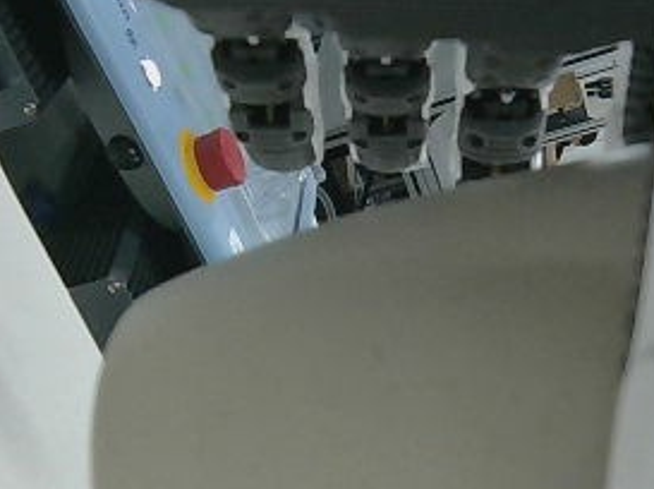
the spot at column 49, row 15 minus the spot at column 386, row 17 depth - 39 centimeters
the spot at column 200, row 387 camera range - 13 centimeters
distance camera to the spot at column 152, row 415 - 13 centimeters
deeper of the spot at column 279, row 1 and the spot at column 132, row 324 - the spot at column 132, row 324
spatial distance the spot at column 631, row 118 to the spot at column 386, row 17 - 5 centimeters
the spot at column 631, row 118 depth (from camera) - 13 centimeters
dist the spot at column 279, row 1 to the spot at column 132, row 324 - 6 centimeters
